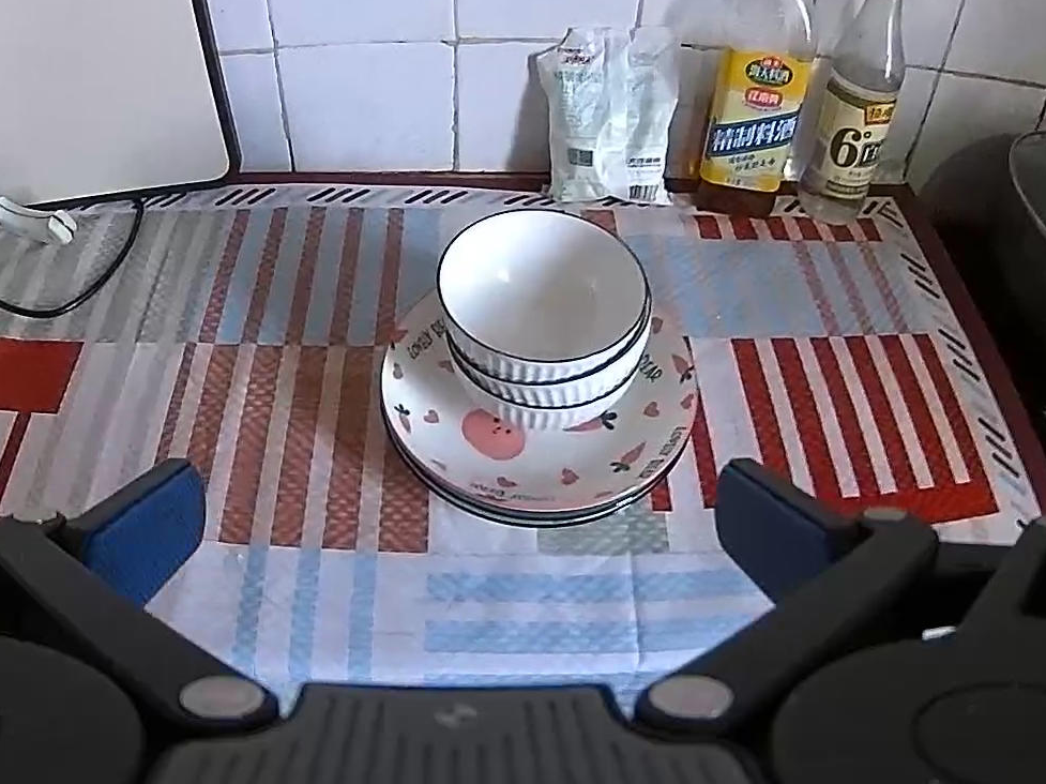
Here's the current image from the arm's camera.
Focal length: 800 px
true width of the white bowl at (540,292) (centimeters) = 11.8
the yellow-labelled bottle at (766,36) distance to camera (centimeters) = 56.2
3D dist the heart-and-carrot plate at (474,457) to the yellow-labelled bottle at (766,36) (centimeters) = 38.4
